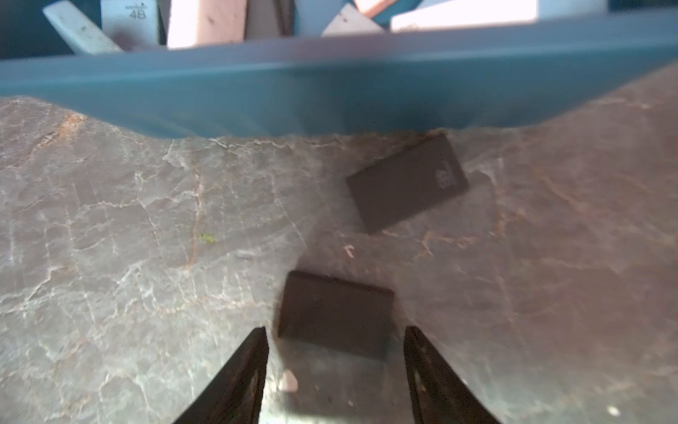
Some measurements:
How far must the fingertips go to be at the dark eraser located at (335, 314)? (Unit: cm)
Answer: approx. 1cm
